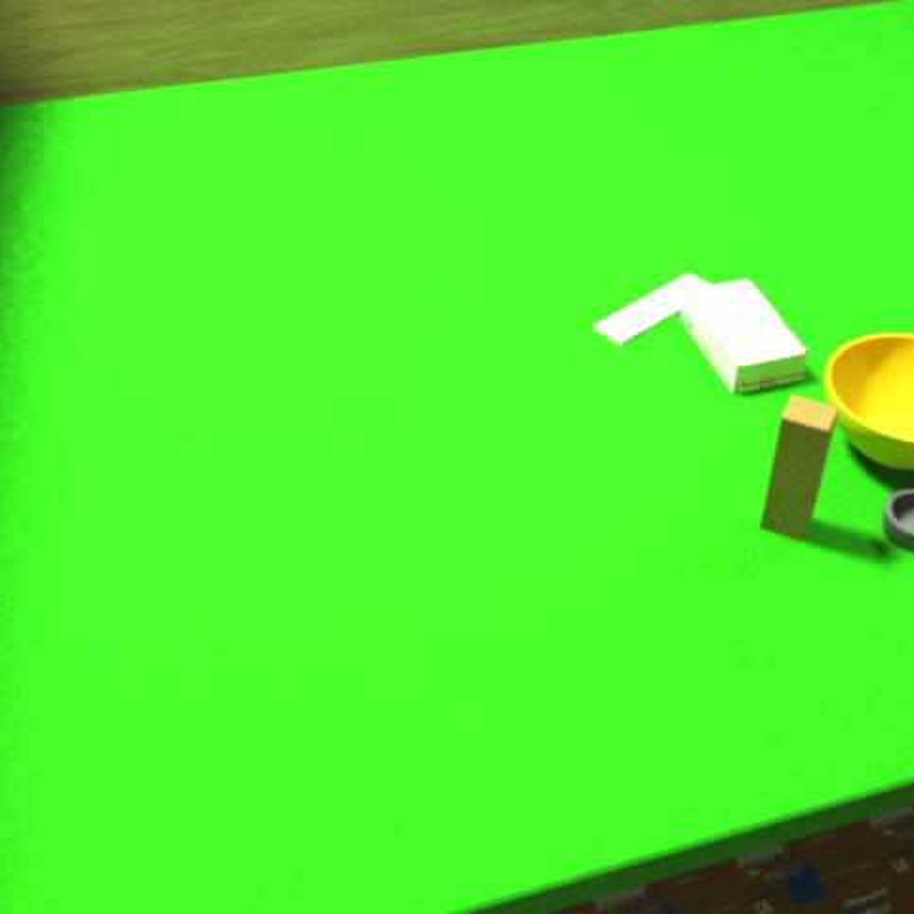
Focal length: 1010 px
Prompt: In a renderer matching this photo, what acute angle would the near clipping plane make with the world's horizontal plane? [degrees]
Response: 48

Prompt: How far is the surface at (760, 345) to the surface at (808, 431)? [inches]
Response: 7.1

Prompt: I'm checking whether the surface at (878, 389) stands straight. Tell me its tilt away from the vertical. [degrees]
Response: 40

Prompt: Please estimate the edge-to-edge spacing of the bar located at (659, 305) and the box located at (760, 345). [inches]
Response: 0.2

